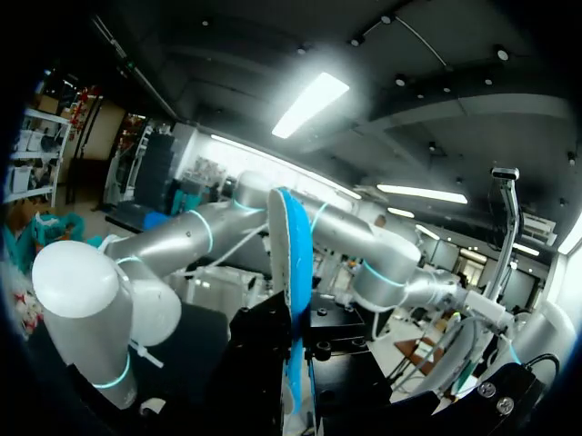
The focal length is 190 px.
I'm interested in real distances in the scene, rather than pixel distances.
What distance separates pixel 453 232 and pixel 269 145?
7.541 metres

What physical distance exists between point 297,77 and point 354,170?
461.7cm

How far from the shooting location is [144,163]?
1.313 m

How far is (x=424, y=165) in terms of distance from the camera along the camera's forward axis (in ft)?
11.360

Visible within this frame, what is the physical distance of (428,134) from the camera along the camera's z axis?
2.701 m

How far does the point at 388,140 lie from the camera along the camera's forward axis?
3141 millimetres

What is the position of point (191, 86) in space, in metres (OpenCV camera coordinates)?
(-2.792, -3.579, 3.390)

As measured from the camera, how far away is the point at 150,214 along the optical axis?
119.1 centimetres

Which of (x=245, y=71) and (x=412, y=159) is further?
(x=412, y=159)

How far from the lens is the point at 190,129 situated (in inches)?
189.81

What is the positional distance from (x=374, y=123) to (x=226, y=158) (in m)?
4.744

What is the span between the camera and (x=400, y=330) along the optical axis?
8.627ft

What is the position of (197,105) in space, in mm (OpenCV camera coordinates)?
(-3277, -3848, 4656)

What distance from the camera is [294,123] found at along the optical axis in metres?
2.661

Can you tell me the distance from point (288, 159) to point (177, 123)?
3.950 meters

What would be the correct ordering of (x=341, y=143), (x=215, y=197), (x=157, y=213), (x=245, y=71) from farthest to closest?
(x=215, y=197)
(x=341, y=143)
(x=245, y=71)
(x=157, y=213)

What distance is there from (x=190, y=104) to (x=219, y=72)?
90.14 inches

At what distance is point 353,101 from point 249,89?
2240 millimetres

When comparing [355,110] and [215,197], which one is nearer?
[355,110]

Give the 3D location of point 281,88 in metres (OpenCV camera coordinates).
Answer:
(-0.348, -2.606, 2.975)

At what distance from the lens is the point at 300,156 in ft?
19.630

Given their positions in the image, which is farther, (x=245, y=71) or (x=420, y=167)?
(x=420, y=167)

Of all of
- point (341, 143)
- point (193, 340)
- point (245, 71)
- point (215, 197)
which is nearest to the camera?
point (193, 340)
